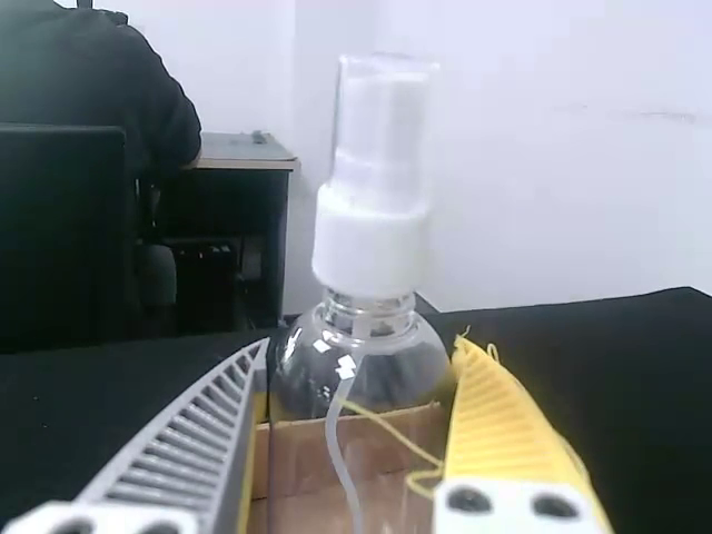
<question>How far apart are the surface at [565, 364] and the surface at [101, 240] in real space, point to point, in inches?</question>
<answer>About 22.8 inches.</answer>
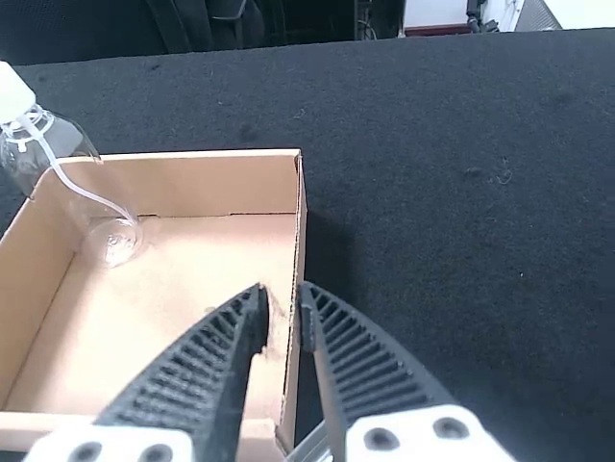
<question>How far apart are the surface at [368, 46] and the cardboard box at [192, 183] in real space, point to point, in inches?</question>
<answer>About 8.0 inches.</answer>
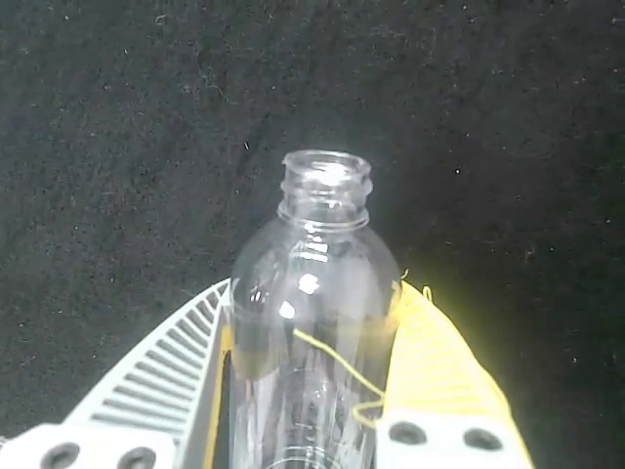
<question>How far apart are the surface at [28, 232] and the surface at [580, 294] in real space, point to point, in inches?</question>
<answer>About 9.2 inches.</answer>
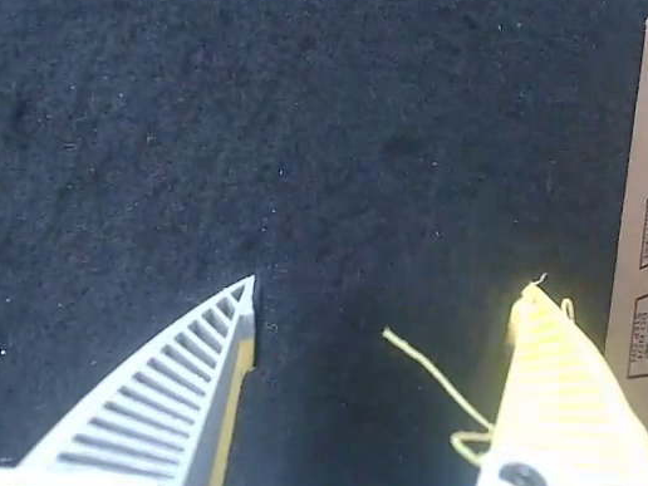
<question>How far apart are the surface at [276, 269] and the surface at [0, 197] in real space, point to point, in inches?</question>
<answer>About 3.5 inches.</answer>
